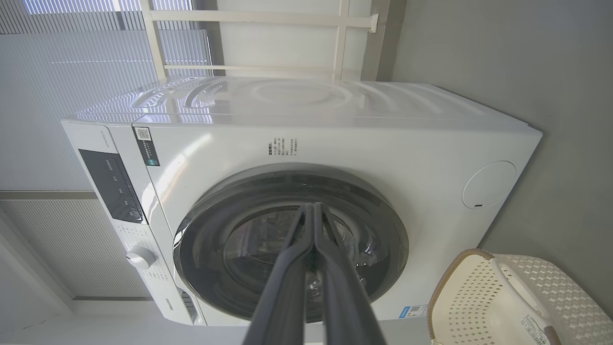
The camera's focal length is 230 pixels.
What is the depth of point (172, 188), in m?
0.390
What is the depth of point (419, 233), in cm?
46.8
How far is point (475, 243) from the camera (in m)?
0.493
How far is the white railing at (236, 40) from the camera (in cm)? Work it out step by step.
Real span ≈ 79.4 cm
Edges: (148, 40), (345, 40)
Span in the image = 345 − 148 = 197 px
Depth = focal length × real span / span in the image = 230 × 79.4 / 197 = 92.7 cm
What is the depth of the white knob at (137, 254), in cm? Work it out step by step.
Real span ≈ 5.2 cm
Edges: (131, 248), (149, 266)
Span in the image = √((149 − 131)² + (266 − 248)²) = 25 px
Depth = focal length × real span / span in the image = 230 × 5.2 / 25 = 47.8 cm
